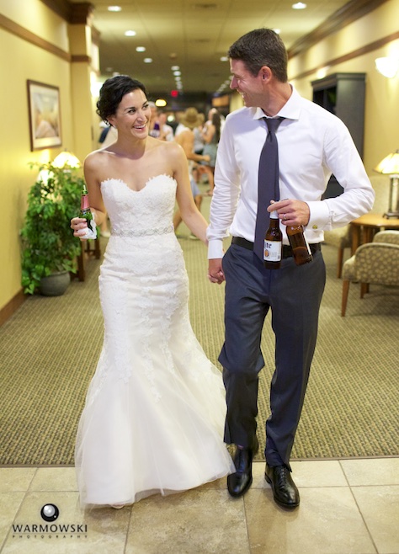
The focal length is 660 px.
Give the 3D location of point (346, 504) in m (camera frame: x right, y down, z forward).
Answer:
(0.62, 0.96, 2.77)

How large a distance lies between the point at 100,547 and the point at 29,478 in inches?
26.5

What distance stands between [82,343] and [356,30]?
6865mm

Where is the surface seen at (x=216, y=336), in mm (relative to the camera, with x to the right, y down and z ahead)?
(136, 469, 5180)

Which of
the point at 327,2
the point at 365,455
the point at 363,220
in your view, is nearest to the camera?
the point at 365,455

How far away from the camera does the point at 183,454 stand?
110 inches

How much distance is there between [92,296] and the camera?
6.48 metres

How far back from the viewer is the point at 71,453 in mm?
3266

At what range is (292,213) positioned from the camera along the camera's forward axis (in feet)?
7.48

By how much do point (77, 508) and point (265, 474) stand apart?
2.72 ft

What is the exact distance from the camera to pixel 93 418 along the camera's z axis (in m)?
2.75

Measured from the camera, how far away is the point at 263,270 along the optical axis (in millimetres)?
2541

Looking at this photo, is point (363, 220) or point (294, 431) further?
point (363, 220)

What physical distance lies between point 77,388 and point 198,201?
18.8ft

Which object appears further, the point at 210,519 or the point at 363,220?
the point at 363,220

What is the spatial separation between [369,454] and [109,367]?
1384mm

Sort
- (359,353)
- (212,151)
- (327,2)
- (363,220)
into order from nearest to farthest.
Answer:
1. (359,353)
2. (363,220)
3. (327,2)
4. (212,151)

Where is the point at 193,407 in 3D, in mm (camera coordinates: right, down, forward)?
(-28, 577, 2910)

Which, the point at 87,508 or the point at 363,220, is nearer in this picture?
the point at 87,508

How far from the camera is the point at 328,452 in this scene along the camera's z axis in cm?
325

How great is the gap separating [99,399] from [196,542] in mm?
695

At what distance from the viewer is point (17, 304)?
609 centimetres

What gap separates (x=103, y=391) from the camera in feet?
9.09
